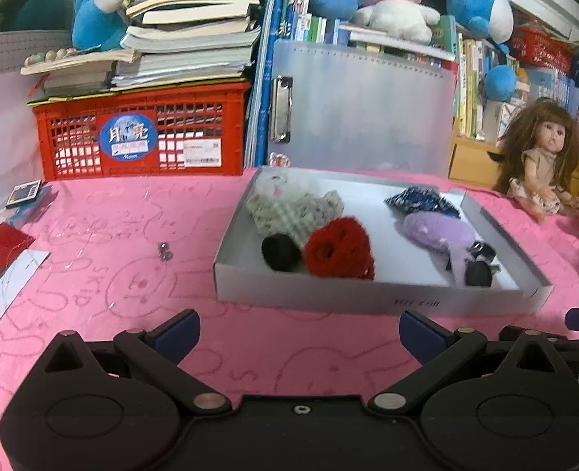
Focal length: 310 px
Looking at this photo, what's the depth of the red crate at pixel 142,134? Tell me briefly. -> Looks like 426 mm.
What distance is there between the purple pouch at pixel 437,231 and the shallow white box at pixel 369,299? Tell me briefly. -> approx 125 mm
Length of the straight line joining the translucent folder at pixel 361,109 and the surface at 96,114? Tell me briefly. -> Somewhere around 428 mm.
From this vantage point, how far off is the doll at pixel 551,158? Tell me briefly. -> That's 426 mm.
Say whether the shallow white box at pixel 369,299 is located less than 300 mm from the camera that shot this. -> yes
Distance of the translucent folder at pixel 361,109 from the lens? Tell me briefly. -> The camera is 453 mm from the translucent folder at pixel 361,109.
Report the depth value at the surface at 488,334. Tell me briefly. -> Approximately 205 mm.
